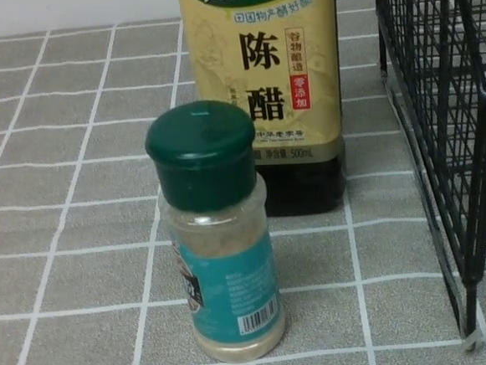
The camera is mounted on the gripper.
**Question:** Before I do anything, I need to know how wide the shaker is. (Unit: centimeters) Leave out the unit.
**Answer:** 3.3

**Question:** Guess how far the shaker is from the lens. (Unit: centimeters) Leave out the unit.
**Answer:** 25.5

